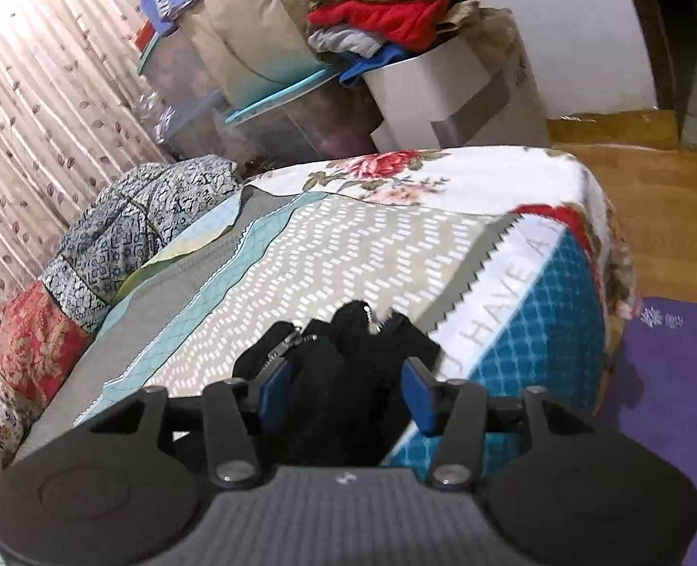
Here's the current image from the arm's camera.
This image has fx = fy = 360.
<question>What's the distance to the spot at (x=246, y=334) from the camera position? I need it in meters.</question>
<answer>Roughly 0.351m from the viewpoint.</answer>
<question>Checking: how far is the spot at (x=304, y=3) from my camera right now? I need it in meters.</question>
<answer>About 0.454m from the camera.</answer>
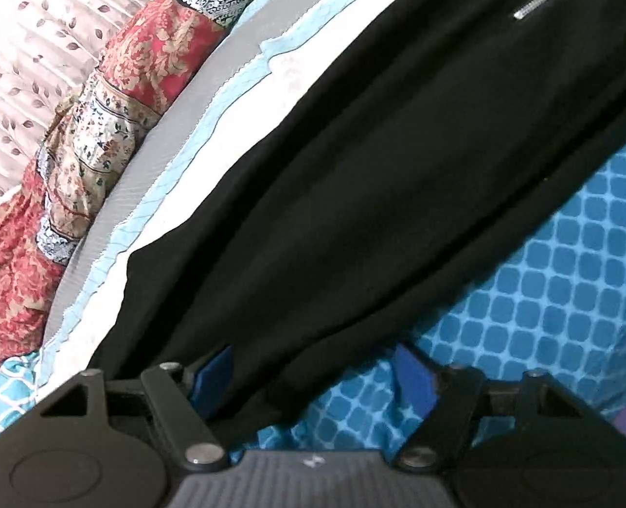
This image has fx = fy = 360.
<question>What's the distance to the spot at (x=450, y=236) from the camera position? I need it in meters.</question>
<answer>Roughly 0.146m from the viewpoint.</answer>
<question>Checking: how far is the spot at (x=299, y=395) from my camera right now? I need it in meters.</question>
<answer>About 0.164m from the camera.</answer>
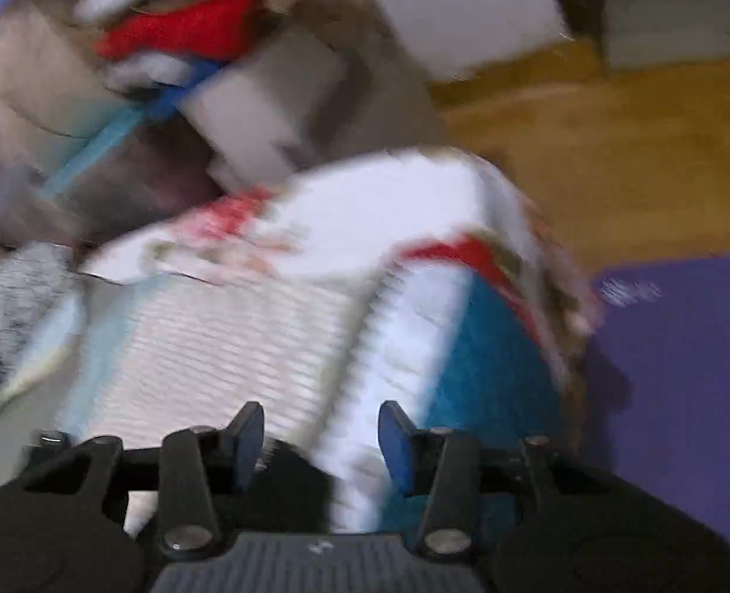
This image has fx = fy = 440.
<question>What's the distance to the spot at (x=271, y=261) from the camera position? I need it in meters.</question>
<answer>Roughly 0.343m from the viewpoint.</answer>
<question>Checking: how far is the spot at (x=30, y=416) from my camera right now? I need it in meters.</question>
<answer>About 0.450m from the camera.</answer>
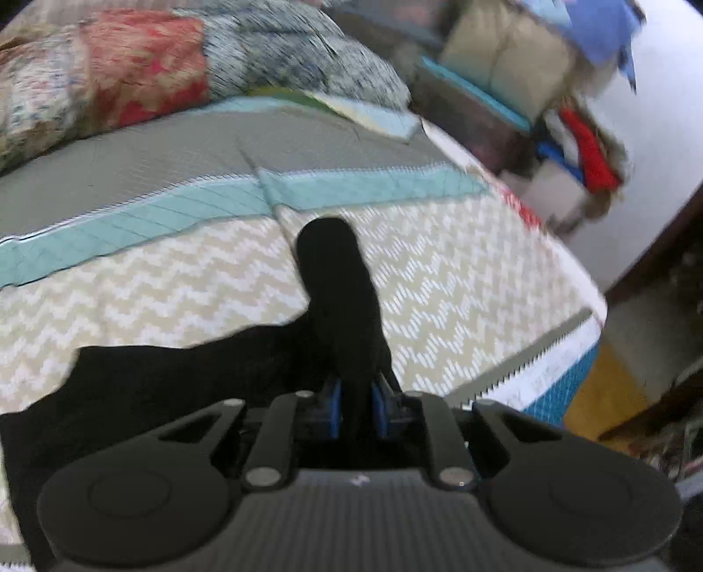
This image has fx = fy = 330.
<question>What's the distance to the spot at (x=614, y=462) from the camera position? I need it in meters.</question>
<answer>Roughly 0.054m from the viewpoint.</answer>
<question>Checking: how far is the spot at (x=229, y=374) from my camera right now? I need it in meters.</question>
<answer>About 0.225m from the camera.</answer>
